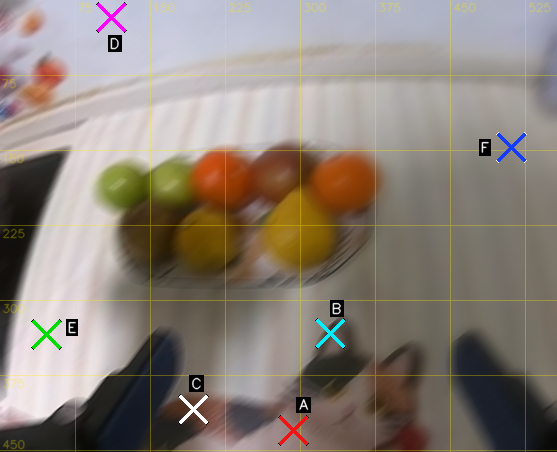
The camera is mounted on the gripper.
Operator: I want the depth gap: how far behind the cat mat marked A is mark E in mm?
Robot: 93
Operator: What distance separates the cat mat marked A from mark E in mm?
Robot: 317
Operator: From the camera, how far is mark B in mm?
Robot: 316
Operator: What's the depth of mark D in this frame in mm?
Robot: 394
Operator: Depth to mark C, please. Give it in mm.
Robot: 304
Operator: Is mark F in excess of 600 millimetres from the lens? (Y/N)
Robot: N
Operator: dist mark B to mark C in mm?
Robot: 148
